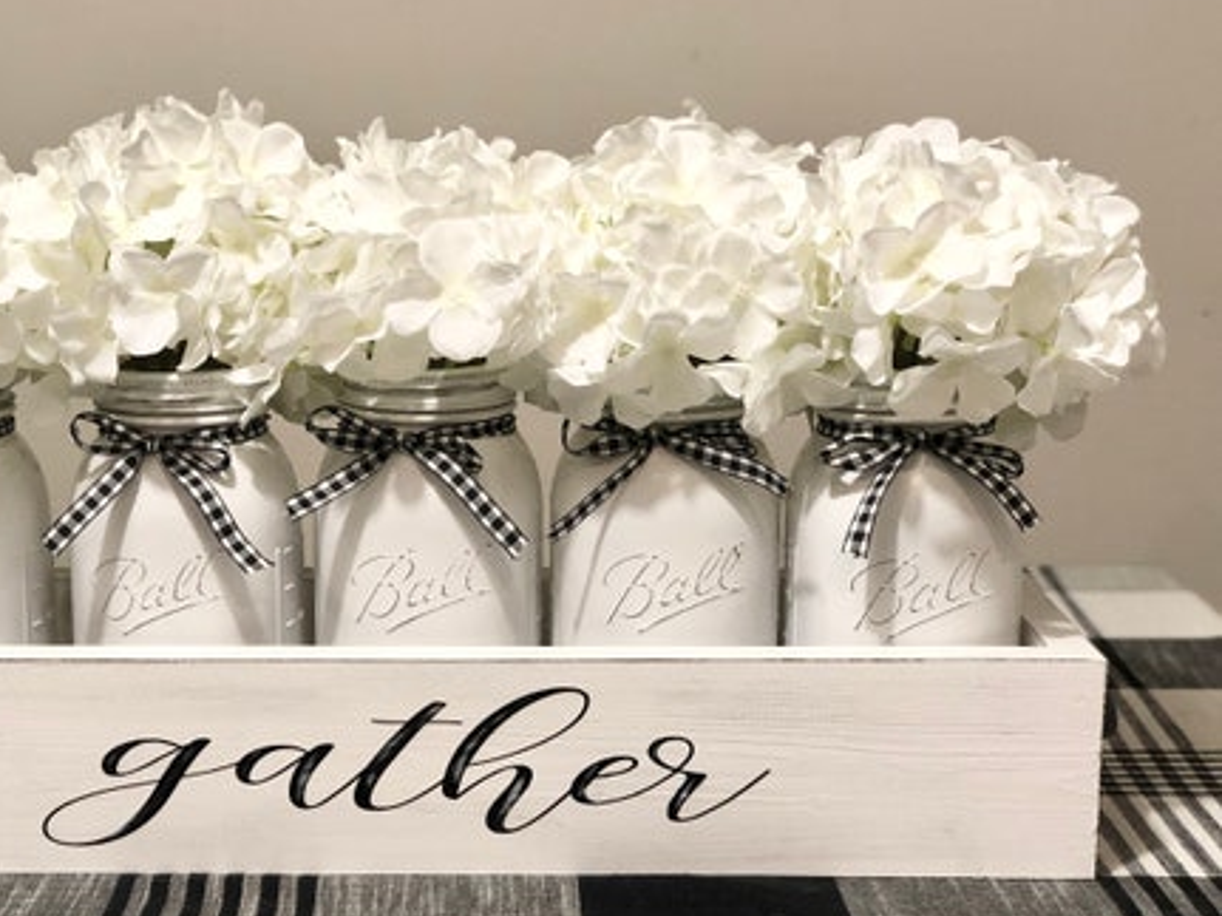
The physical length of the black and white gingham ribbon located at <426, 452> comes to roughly 8.4 cm.
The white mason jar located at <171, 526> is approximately 8.6 cm in width.
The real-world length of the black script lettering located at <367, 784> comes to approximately 25.2 cm.
